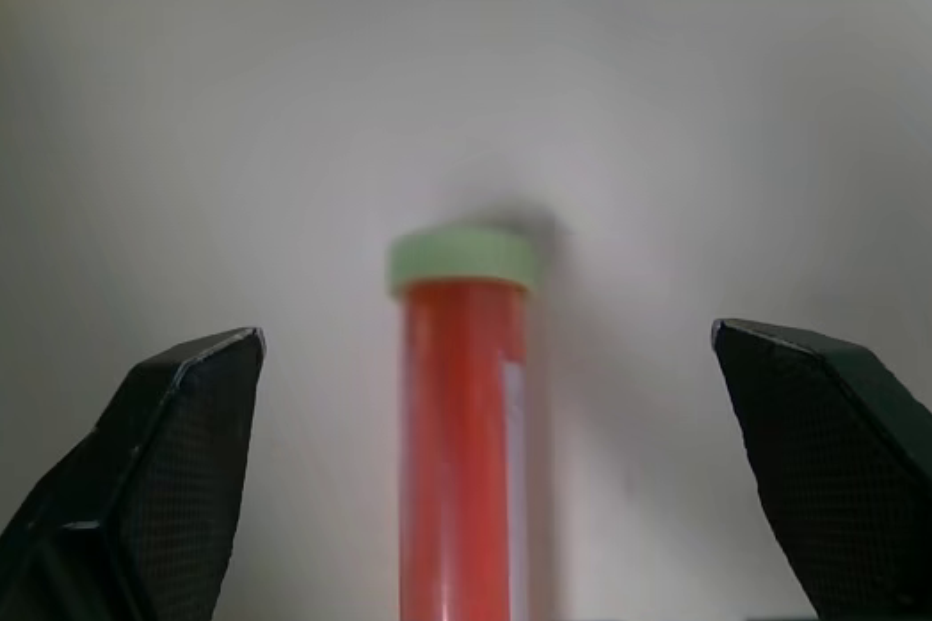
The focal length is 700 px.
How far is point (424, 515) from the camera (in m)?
0.147
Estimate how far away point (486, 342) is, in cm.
15.3
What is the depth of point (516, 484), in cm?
15.3
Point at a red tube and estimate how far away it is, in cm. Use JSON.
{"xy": [468, 427], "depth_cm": 14.9}
